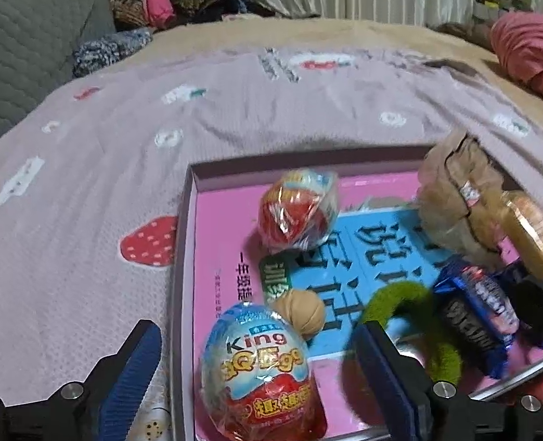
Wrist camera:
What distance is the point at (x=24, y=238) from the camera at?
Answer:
0.243 m
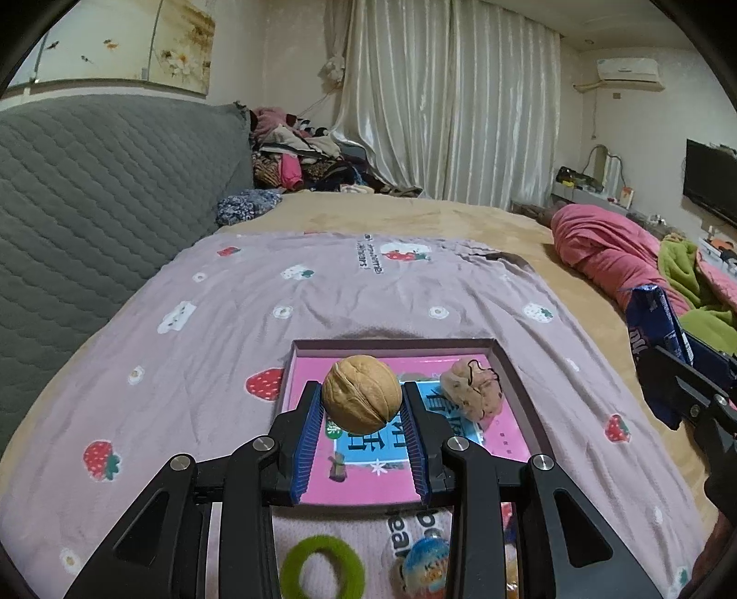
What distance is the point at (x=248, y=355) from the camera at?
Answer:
0.397 m
